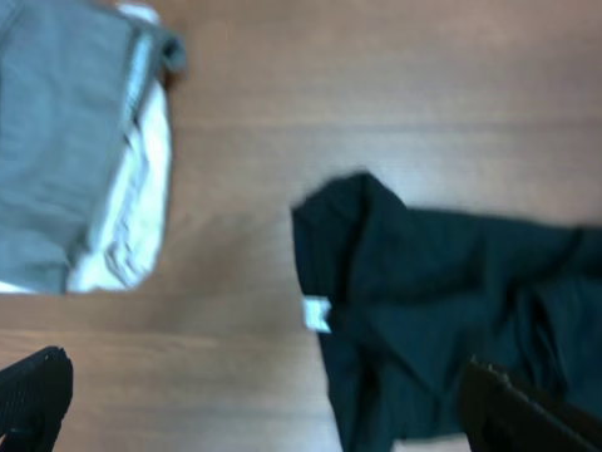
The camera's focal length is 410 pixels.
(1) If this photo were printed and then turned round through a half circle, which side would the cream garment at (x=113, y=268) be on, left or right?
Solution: right
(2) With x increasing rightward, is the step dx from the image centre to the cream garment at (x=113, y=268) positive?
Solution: no
